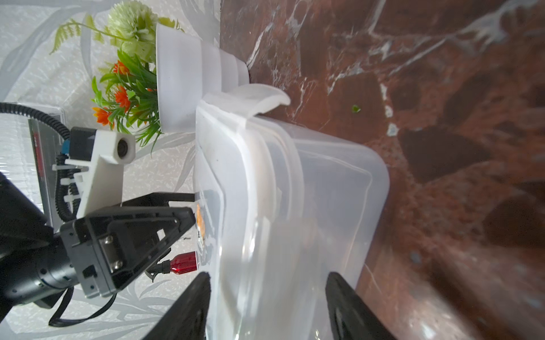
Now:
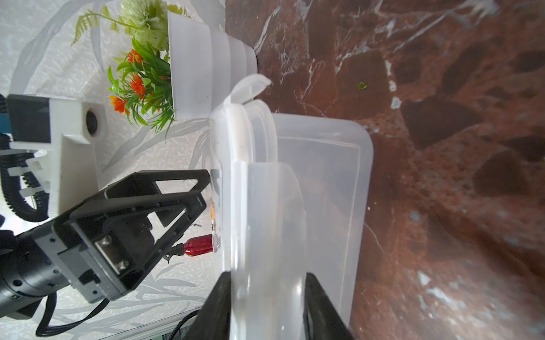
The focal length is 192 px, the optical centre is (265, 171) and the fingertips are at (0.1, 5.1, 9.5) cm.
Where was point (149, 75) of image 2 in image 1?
[135, 87]
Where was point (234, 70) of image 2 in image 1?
[224, 86]
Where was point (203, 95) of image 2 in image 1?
[192, 110]
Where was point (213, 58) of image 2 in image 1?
[203, 73]
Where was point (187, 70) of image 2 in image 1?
[175, 84]
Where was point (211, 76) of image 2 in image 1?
[200, 91]
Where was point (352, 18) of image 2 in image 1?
[345, 38]
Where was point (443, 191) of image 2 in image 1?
[448, 233]
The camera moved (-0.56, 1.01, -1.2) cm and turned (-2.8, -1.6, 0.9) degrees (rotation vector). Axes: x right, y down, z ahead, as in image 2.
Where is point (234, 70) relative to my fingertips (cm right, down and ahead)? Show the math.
Same point in image 1: (224, 86)
Lens distortion: small
Without the rotation = (224, 86) rotated by (2.8, 1.6, -0.9) degrees = (227, 76)
Shift in x = 227 - 234 = -7 px, too small to triangulate
Depth by eye ≈ 25.9 cm
Right of the camera ≈ -4.3 cm
Down from the camera ≈ -12.6 cm
From the fingertips = (right, down, depth) - fingertips = (-4.3, -12.6, 25.9) - (0.1, 5.1, 9.5) = (-4.4, -17.7, 16.4) cm
Between the fingers? no
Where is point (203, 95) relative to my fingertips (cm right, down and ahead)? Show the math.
Same point in image 1: (192, 110)
Lens distortion: small
Without the rotation = (192, 110) rotated by (2.8, 1.6, -0.9) degrees = (196, 101)
Shift in x = 196 - 203 = -7 px, too small to triangulate
Depth by eye ≈ 25.3 cm
Right of the camera ≈ -8.2 cm
Down from the camera ≈ -9.3 cm
From the fingertips = (right, down, depth) - fingertips = (-8.2, -9.3, 25.3) - (0.1, 5.1, 9.5) = (-8.3, -14.4, 15.8) cm
Between the fingers? no
